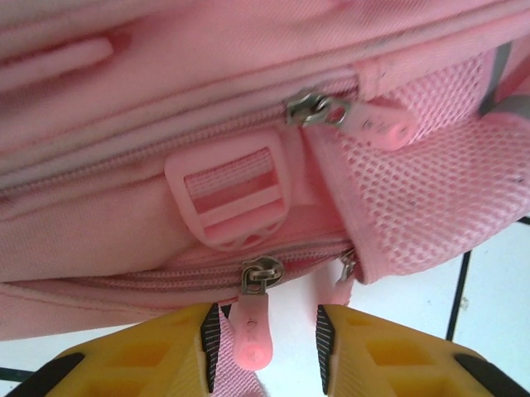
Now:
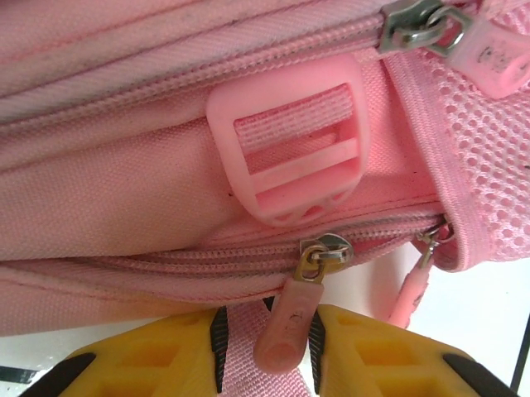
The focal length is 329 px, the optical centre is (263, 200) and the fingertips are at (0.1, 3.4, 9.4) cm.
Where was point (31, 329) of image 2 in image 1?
[30, 334]
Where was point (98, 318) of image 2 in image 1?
[85, 325]
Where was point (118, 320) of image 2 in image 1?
[101, 326]
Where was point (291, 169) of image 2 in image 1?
[230, 208]
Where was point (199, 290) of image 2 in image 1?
[165, 301]
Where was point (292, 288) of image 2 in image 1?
[244, 299]
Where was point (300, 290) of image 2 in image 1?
[250, 300]
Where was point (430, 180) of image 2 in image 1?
[337, 215]
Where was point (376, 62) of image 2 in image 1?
[294, 128]
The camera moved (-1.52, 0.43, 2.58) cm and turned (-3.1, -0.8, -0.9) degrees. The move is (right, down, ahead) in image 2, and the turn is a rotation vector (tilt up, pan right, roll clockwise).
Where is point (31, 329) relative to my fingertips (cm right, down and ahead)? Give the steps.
In image 1: (30, 334)
Lens distortion: small
Corrected for the turn = (30, 334) rotated by (3.1, 0.8, 0.9) degrees = (39, 309)
Parallax in y = 309 - 329 = -20 px
Pixels from centre = 309 - 200 = 109 px
Depth = (focal length · move down - pixels from centre · move ahead) / parallax = (329 · 0.43 - 109 · 2.58) / (-20) = (141.47 - 281.22) / (-20) = -139.75 / (-20) = 7.0 cm
Right of the camera = (x - centre x) · depth / focal length = (31 - 263) · 7.0 / 329 = -4.9 cm
Down from the camera = (y - centre y) · depth / focal length = (329 - 200) · 7.0 / 329 = 2.7 cm
From the fingertips = (right, down, depth) - fingertips = (-4.9, 2.7, 7.0) - (0.1, 3.4, 9.4) = (-5.0, -0.7, -2.4) cm
Between the fingers? no
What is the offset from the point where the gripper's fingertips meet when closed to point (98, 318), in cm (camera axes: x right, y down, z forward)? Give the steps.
In image 1: (85, 325)
Lens distortion: small
Corrected for the turn = (85, 325) rotated by (3.1, 0.8, 0.9) degrees = (92, 302)
Parallax in y = 302 - 318 = -16 px
Pixels from centre = 302 - 200 = 102 px
Depth = (focal length · move down - pixels from centre · move ahead) / parallax = (329 · 0.43 - 102 · 2.58) / (-16) = (141.47 - 263.16) / (-16) = -121.69 / (-16) = 7.6 cm
Right of the camera = (x - centre x) · depth / focal length = (98 - 263) · 7.6 / 329 = -3.8 cm
Down from the camera = (y - centre y) · depth / focal length = (318 - 200) · 7.6 / 329 = 2.7 cm
From the fingertips = (right, down, depth) - fingertips = (-3.8, 2.7, 7.6) - (0.1, 3.4, 9.4) = (-3.9, -0.7, -1.8) cm
Between the fingers? maybe
